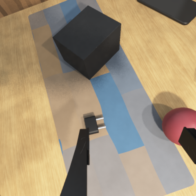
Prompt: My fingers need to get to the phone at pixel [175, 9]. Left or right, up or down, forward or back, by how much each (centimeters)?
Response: right 19.0 centimetres, up 10.0 centimetres and forward 35.2 centimetres

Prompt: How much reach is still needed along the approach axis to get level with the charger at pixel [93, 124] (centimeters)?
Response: 14.6 centimetres

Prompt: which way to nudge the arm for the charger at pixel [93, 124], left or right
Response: left

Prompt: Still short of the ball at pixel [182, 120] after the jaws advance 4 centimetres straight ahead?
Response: yep

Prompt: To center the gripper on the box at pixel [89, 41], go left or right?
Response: left

